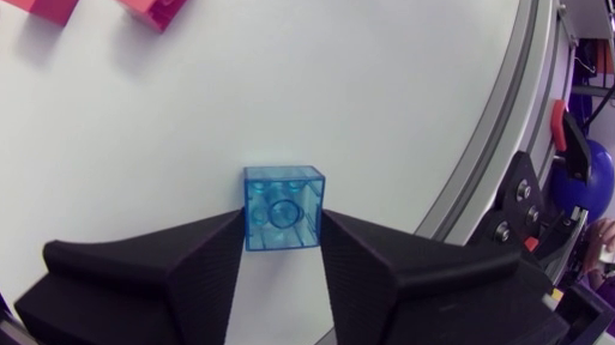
As for the spot at (495, 94) and the translucent blue duplo brick seen at (283, 207), the farther away is the spot at (495, 94).
Measured in 3D, the distance from the translucent blue duplo brick seen at (283, 207) to the spot at (320, 295) is 3.2 inches.
The distance from the spot at (502, 232) to the spot at (500, 159) is 1.7 inches.
The actual distance between the spot at (266, 125) and the spot at (264, 161) is close to 0.7 inches.
The range from the camera to the spot at (266, 125) is 4.7 inches.
Seen from the camera, the spot at (502, 232) lies at a depth of 5.0 inches.
In terms of distance to the camera, between the spot at (320, 295) and the spot at (264, 161) the larger belongs to the spot at (320, 295).
